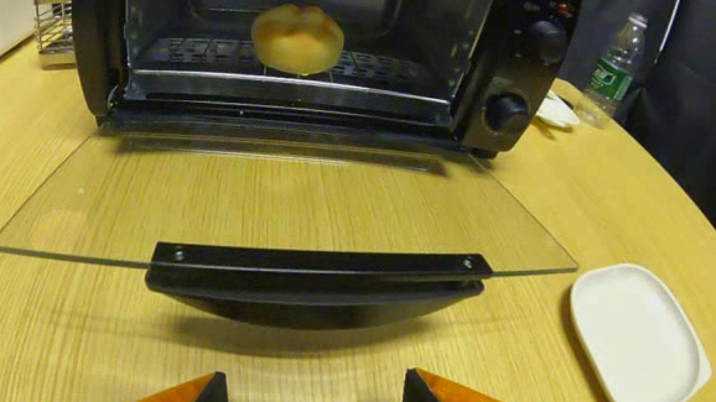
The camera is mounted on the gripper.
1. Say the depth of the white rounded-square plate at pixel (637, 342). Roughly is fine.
About 21 centimetres
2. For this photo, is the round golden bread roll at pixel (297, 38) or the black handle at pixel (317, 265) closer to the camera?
The black handle
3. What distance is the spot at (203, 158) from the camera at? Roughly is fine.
About 25 centimetres
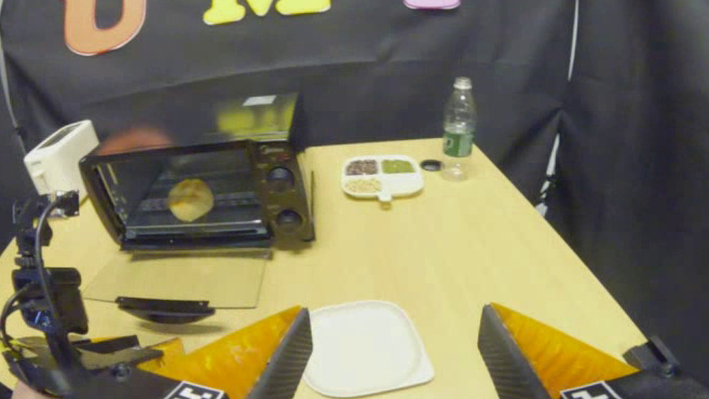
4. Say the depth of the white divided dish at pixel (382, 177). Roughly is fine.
About 66 centimetres
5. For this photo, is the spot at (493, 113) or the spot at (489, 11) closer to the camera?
The spot at (489, 11)
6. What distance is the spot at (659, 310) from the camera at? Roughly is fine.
About 59 centimetres
